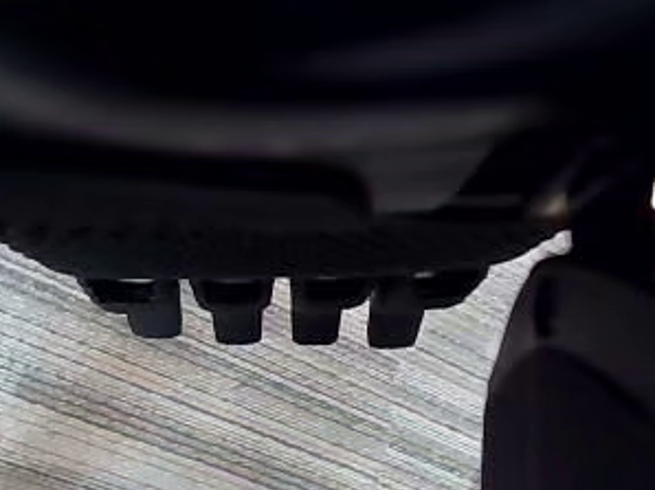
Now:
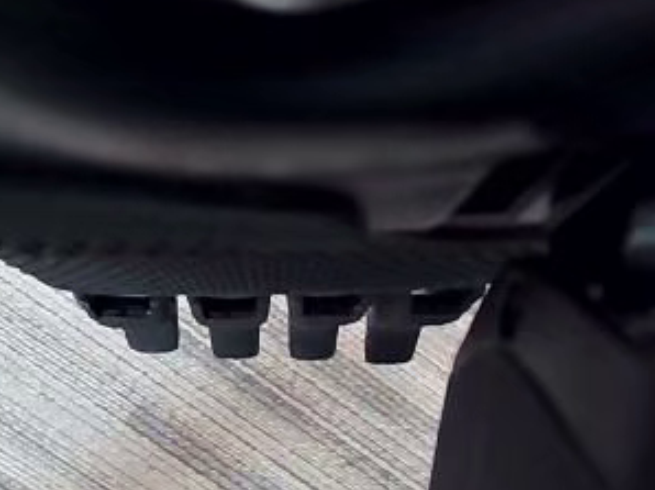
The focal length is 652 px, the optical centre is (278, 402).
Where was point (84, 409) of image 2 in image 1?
out of view
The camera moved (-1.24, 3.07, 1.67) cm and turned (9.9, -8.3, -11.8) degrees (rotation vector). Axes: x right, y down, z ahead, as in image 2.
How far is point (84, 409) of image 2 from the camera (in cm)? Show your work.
In image 1: out of view, so can't triangulate
Depth by eye ≈ 44.0 cm
